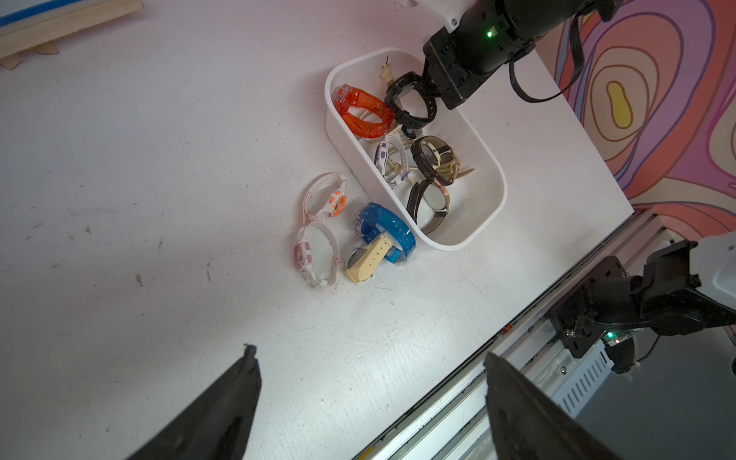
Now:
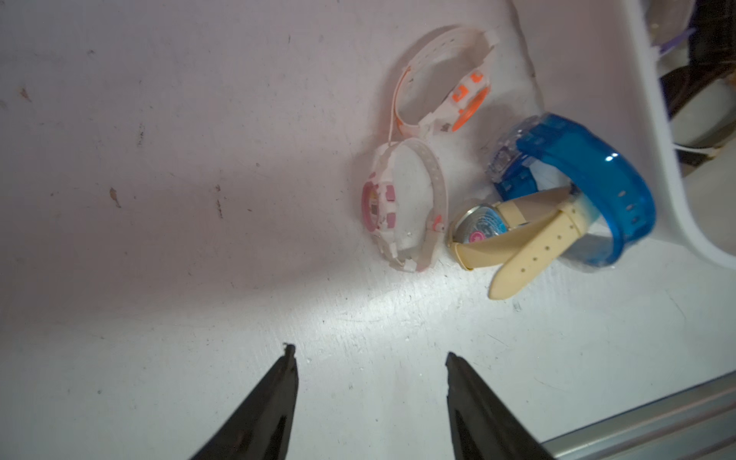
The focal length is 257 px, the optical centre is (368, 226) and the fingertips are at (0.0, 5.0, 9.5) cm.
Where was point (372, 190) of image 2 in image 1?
[298, 247]
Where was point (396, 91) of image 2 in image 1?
[304, 203]
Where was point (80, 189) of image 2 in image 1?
[116, 279]
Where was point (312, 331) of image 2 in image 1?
[271, 343]
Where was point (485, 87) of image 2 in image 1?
[343, 196]
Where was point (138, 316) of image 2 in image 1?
[148, 358]
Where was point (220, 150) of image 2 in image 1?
[209, 243]
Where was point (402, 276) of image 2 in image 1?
[323, 296]
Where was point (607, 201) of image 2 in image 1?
[395, 232]
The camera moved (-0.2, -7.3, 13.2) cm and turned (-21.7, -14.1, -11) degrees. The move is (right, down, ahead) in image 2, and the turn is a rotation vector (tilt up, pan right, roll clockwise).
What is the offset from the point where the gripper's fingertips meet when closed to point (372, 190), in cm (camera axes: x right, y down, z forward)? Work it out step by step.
Same point in image 1: (298, 247)
Lens distortion: small, but non-square pixels can throw off triangulation
Depth: about 14.0 cm
Right of the camera = (x - centre x) * depth / focal length = (372 - 368) * 14.0 / 257 = 0.2 cm
Down from the camera = (y - centre y) * depth / focal length = (190 - 226) * 14.0 / 257 = -2.0 cm
From the fingertips = (right, down, depth) - fingertips = (0.2, -2.0, 14.0) - (0.0, 5.0, 9.5) = (0.2, -7.0, 4.5) cm
Would closing now pinch that exact spot? no
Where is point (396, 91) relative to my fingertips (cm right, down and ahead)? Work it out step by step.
Same point in image 1: (304, 203)
Lens distortion: small
With the camera's turn undone = (304, 203) rotated by (21.7, 14.1, 11) degrees = (381, 91)
Parallax in x = 381 - 396 = -15 px
Pixels from centre = 381 - 368 = 13 px
Depth = (focal length * move right - pixels from centre * move ahead) / parallax = (257 * (-0.2) - 13 * 13.2) / (-15) = (-51.4 - 171.6) / (-15) = -223 / (-15) = 14.9 cm
Right of the camera: about 1.6 cm
Down from the camera: about -7.3 cm
From the fingertips = (right, down, depth) - fingertips = (1.6, -7.3, 14.9) - (0.0, 5.0, 9.5) = (1.6, -12.3, 5.4) cm
Would closing now pinch that exact spot? no
